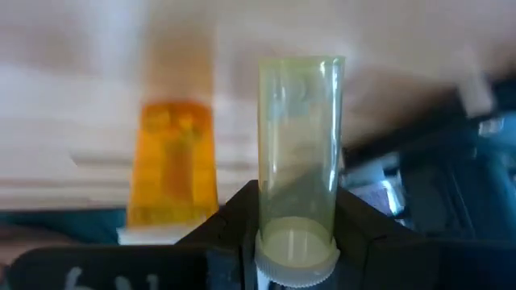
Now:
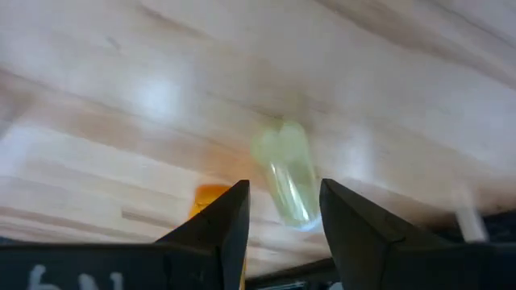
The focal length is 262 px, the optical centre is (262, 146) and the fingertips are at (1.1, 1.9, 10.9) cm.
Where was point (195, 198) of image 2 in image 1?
[141, 120]
